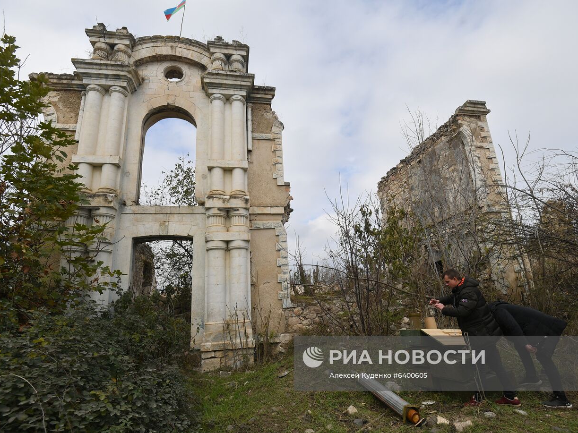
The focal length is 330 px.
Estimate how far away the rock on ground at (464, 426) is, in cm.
352.5
